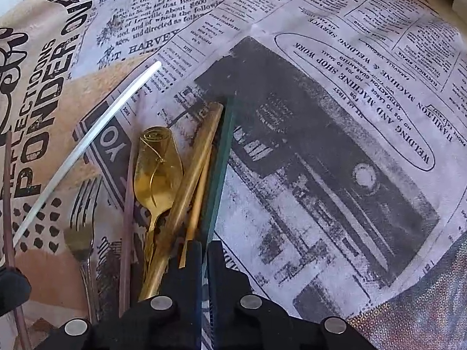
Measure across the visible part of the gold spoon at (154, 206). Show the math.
True span ≈ 8.2 cm
Opposite edges: (145, 275), (165, 127)
Span in pixels = sqrt((165 - 145)^2 + (275 - 127)^2) = 149 px
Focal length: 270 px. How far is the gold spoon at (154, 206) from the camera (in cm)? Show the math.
Depth = focal length * true span / span in pixels = 270 * 8.2 / 149 = 14.9 cm
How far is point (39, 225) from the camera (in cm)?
18.0
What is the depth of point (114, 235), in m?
0.156
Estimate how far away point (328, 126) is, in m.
0.134
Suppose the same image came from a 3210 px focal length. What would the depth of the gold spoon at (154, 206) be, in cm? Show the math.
Depth = focal length * true span / span in pixels = 3210 * 8.2 / 149 = 176.7 cm
